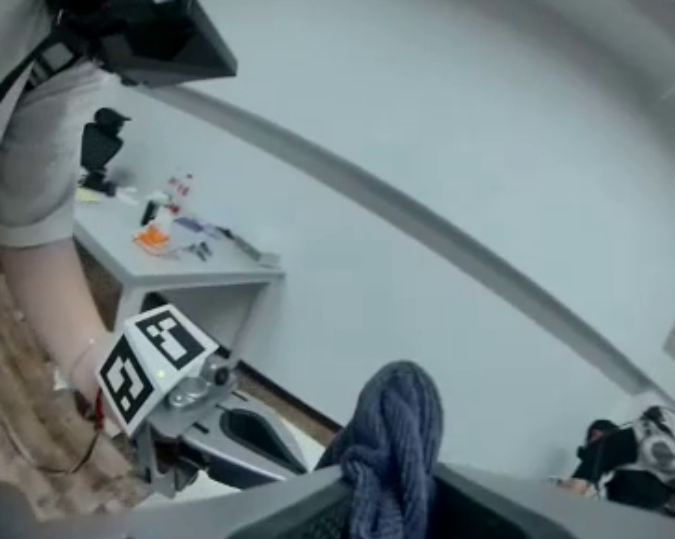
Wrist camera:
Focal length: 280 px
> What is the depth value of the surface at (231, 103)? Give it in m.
Depth: 1.792 metres.
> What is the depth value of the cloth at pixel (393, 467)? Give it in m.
Depth: 0.080 metres.
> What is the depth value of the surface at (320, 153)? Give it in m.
Depth: 1.668 metres.
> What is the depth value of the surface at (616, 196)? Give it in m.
Depth: 1.112 metres.
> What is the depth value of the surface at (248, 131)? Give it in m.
Depth: 1.853 metres.
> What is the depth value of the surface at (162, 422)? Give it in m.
Depth: 0.174 metres.
